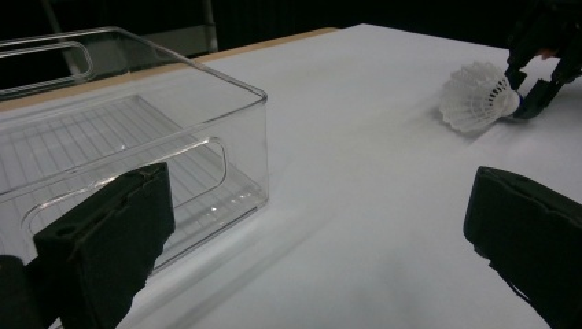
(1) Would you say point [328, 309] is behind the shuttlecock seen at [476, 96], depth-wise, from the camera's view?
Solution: No
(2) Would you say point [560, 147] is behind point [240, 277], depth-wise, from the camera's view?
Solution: Yes
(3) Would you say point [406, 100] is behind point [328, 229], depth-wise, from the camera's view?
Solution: Yes
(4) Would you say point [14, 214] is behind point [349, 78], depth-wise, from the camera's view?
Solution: No
